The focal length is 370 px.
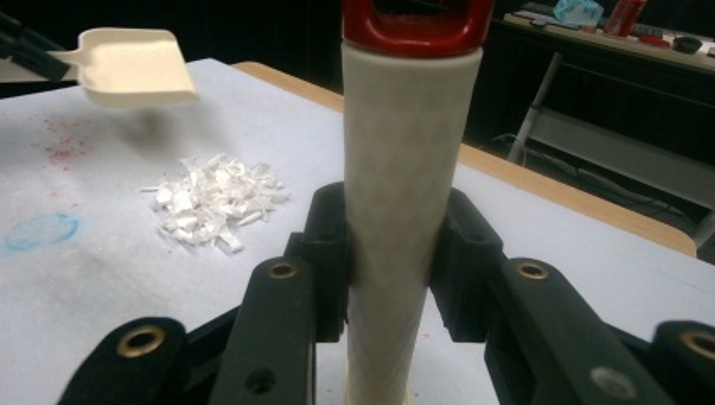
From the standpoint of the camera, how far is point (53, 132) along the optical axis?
428 millimetres

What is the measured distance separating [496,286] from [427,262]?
20 millimetres

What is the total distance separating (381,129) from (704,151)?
175.9cm

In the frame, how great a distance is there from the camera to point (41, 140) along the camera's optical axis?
0.412 metres

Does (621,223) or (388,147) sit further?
(621,223)

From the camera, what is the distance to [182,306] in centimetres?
26.6

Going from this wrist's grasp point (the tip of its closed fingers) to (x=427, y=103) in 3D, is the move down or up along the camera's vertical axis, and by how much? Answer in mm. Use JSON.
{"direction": "up", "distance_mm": 24}

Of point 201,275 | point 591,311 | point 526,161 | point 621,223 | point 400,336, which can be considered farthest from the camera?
point 526,161

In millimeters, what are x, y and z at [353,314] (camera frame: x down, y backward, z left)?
(32, -103, 1)

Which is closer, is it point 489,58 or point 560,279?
point 560,279

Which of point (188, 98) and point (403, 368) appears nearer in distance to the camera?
point (403, 368)

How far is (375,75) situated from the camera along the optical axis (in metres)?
0.064

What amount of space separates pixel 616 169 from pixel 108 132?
1732mm

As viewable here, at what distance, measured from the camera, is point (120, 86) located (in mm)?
386

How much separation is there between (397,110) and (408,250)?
3.3 centimetres

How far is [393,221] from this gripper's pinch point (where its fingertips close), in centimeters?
3.3

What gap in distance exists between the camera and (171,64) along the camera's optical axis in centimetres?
44.4

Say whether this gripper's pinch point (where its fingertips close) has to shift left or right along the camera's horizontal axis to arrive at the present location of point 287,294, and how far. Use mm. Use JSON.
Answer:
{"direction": "left", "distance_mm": 21}

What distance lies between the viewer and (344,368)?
237mm

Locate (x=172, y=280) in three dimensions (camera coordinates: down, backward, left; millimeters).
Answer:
(61, -283, 143)

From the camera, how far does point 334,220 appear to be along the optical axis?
85 millimetres

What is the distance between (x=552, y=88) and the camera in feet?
4.912

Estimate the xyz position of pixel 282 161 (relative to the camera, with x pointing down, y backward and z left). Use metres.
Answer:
(-0.049, -0.438, 0.089)

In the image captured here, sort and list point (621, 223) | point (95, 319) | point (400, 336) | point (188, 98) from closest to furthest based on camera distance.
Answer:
point (400, 336) → point (95, 319) → point (188, 98) → point (621, 223)

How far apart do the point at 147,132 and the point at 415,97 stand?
1.569 ft

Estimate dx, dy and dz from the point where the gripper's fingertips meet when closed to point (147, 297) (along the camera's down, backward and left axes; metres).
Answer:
(0.064, -0.156, 0.163)

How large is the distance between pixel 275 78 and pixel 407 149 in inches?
27.01
